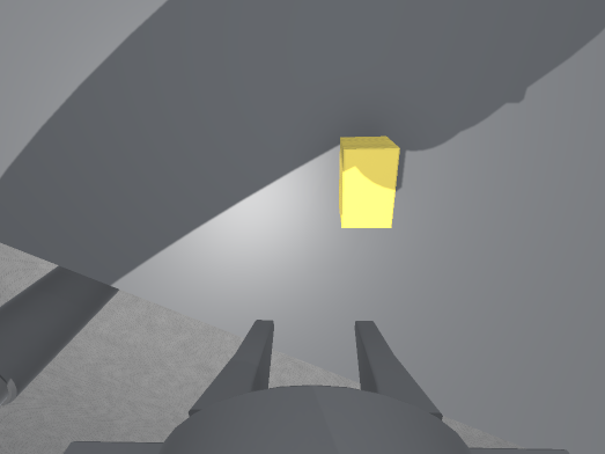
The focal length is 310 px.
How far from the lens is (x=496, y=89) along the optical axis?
208 mm

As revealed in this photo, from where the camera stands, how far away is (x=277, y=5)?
197 millimetres

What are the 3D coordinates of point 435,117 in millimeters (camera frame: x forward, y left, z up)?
(217, -92, 74)

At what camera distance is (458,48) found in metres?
0.200

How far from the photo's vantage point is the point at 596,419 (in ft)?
1.100

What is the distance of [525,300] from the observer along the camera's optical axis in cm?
27.4

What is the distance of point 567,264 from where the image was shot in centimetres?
25.7

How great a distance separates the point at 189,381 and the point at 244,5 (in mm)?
1797

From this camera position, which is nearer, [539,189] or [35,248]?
[539,189]

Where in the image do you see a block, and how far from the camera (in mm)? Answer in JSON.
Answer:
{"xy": [367, 181], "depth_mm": 192}

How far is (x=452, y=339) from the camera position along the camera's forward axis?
0.298 m

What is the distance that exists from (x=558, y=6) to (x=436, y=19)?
0.069 metres

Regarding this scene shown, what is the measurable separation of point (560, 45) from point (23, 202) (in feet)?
1.330

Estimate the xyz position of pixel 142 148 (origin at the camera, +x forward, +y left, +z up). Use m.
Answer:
(0.238, 0.119, 0.057)

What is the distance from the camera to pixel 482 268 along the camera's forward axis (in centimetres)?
26.3

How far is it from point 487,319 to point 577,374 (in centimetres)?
13.0
